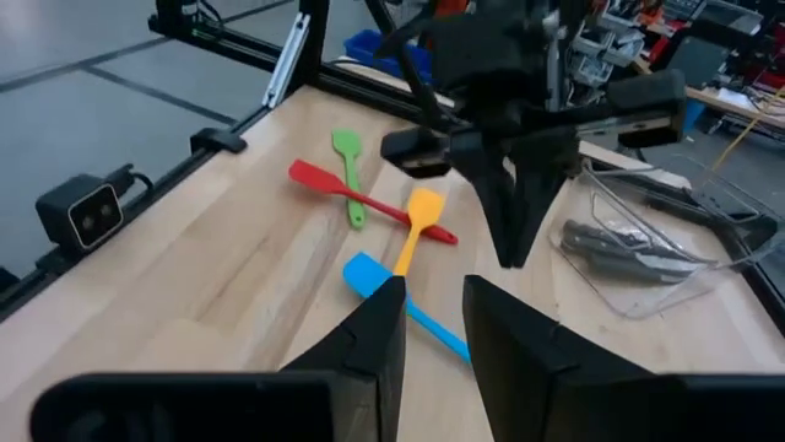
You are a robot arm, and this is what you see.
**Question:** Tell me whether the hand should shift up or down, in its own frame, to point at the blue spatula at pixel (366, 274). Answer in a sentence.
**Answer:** Shift down.

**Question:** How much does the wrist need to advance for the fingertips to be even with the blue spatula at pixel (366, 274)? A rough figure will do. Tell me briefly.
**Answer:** About 9 inches.

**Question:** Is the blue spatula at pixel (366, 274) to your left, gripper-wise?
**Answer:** yes

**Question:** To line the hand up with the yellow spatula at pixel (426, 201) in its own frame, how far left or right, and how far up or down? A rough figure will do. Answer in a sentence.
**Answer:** Go 1 inch right and 3 inches down.

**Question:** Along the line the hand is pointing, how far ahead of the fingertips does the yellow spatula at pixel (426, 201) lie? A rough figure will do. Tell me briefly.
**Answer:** 14 inches more.

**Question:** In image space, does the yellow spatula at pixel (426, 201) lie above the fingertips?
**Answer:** Yes.

